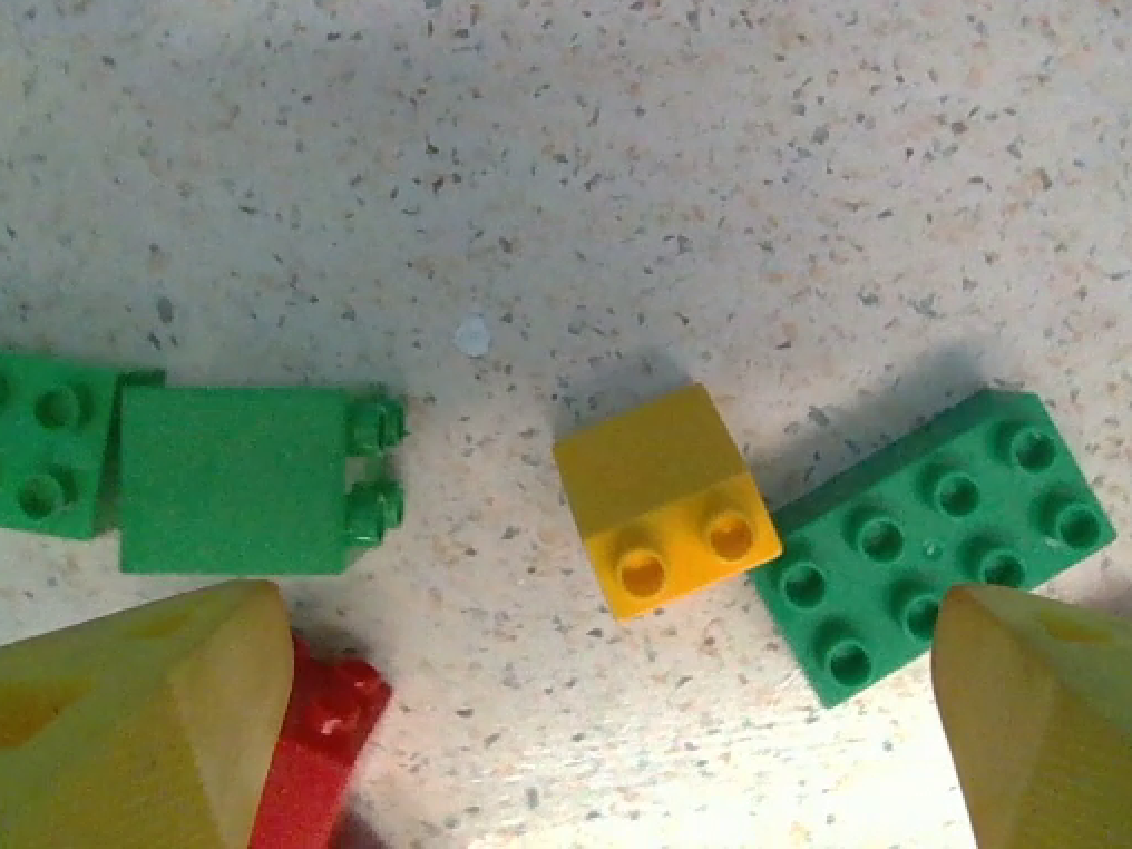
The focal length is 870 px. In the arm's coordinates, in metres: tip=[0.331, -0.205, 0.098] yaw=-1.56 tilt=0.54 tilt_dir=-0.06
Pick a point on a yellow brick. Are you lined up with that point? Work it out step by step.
Yellow brick: at (667, 504)
Spot straight below the gripper: (594, 535)
Offset right in the image ≈ 0.012 m
Offset up in the image ≈ 0.005 m
Image right, in the arm's axes = (cos(yaw), sin(yaw)) = (cos(-1.56), sin(-1.56)) = (0.011, -1.000)
Image up, in the arm's axes = (-sin(yaw), cos(yaw)) = (1.000, 0.011)
Move = offset right × image right + offset up × image up = 0.012 × (0.011, -1.000) + 0.005 × (1.000, 0.011) = (0.005, -0.012) m
New position = tip + move = (0.331, -0.205) + (0.005, -0.012) = (0.336, -0.217) m
Length of the move = √(0.005² + (-0.012)²) = 0.013 m
Lined up (within 0.02 m)? 0.013 < 0.02, so yes
